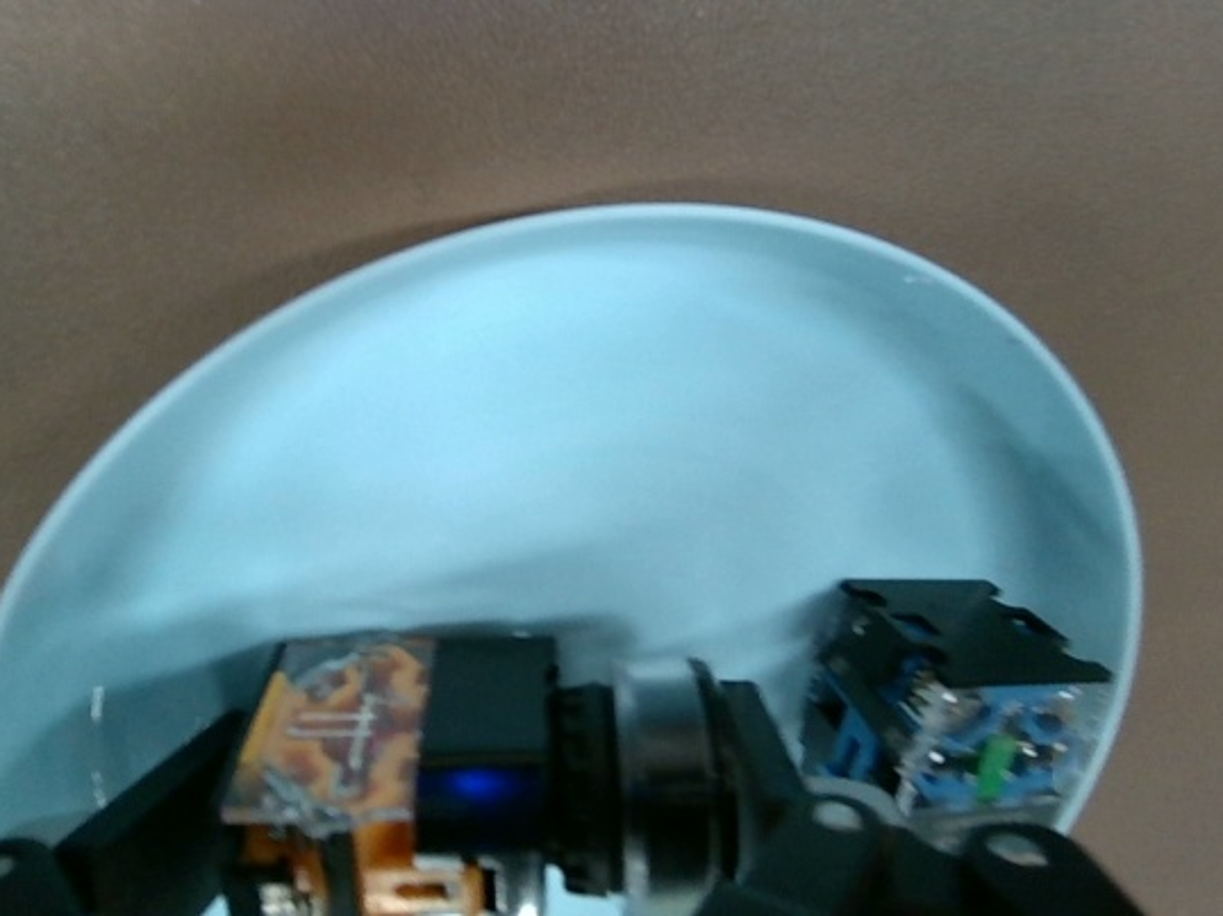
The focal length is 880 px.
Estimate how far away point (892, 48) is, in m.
0.123
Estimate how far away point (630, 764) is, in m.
0.113
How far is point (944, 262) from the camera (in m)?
0.137
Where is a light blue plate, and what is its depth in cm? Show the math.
Pixel: (624, 428)
Endpoints: (32, 541), (1121, 476)
Span in pixels = √((1121 − 32)² + (541 − 476)²) = 1091 px
Physical span ≈ 15.4 cm
Distance from the camera = focal length × physical span ÷ span in pixels = 880 × 15.4 ÷ 1091 = 12.4 cm
